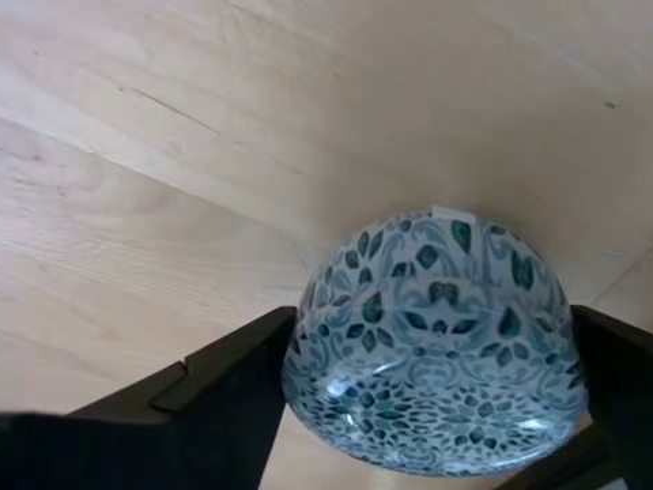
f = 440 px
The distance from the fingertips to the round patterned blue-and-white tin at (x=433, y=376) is 2.9 cm.
